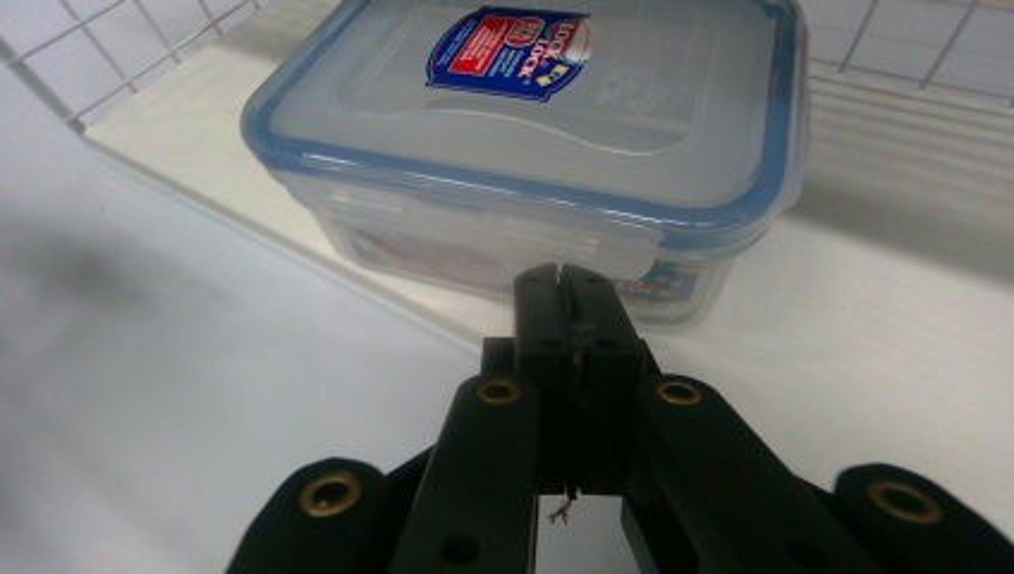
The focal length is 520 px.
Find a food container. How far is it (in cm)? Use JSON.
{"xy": [539, 132], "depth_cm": 11.3}
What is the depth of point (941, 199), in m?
0.151
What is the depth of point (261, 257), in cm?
18.6
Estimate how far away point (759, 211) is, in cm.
9.7
